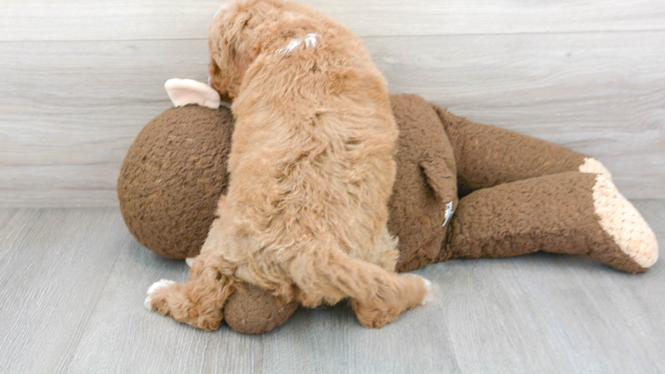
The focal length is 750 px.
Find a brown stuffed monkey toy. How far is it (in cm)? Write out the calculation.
Pixel: (423, 203)
Edge pixels: (118, 181), (644, 220)
Size in pixels = √((644 - 118)² + (220 - 181)²) = 527 px
Real size ≈ 54.6 cm
Depth = focal length × real size / size in pixels = 750 × 54.6 / 527 = 77.7 cm
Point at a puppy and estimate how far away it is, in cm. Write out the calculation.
Pixel: (299, 170)
Edge pixels: (289, 0), (304, 305)
Size in pixels = √((304 - 289)² + (305 - 0)²) = 305 px
Real size ≈ 28.0 cm
Depth = focal length × real size / size in pixels = 750 × 28.0 / 305 = 68.9 cm
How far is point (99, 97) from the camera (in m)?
0.886
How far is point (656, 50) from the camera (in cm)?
87.4
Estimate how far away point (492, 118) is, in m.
0.898
